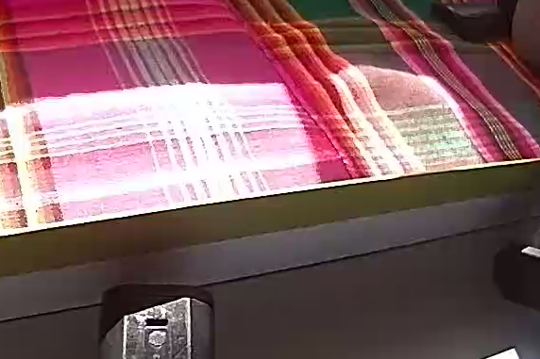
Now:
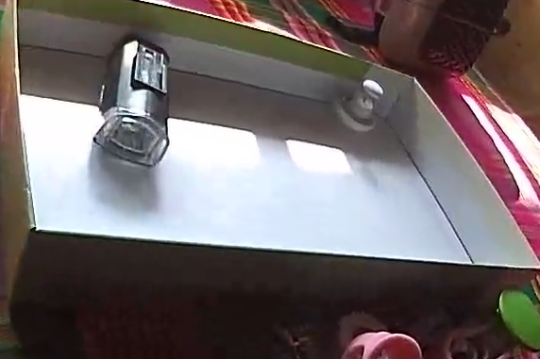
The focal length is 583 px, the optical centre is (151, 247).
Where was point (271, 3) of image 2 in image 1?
[354, 7]
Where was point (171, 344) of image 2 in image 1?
out of view
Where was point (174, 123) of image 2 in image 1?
out of view
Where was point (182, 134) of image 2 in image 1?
out of view
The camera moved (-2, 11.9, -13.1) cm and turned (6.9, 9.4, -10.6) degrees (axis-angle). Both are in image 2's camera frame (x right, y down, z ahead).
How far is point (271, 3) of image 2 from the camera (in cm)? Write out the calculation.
Same point in image 1: (354, 7)
Lens distortion: too large to triangulate
Depth ≈ 41.7 cm
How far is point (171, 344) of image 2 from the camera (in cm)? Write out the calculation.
Same point in image 1: out of view, so can't triangulate
Depth ≈ 18.1 cm
